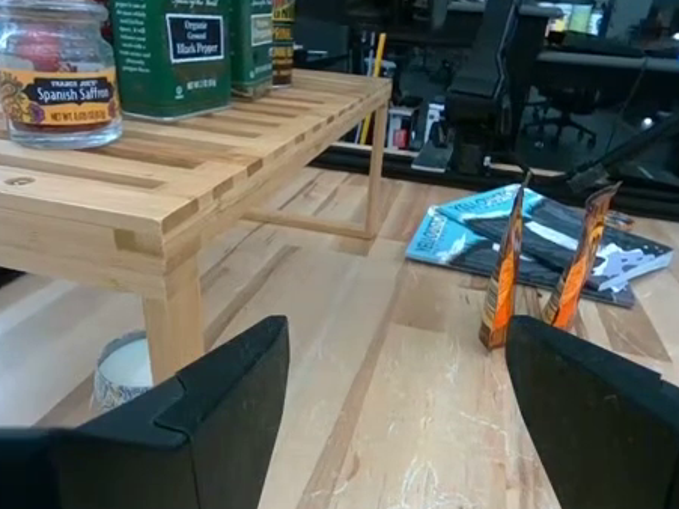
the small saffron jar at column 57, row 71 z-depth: 17.6 cm
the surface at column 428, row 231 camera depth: 57.0 cm
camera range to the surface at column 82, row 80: 18.1 cm
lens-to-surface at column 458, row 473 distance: 28.1 cm
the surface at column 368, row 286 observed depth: 46.3 cm
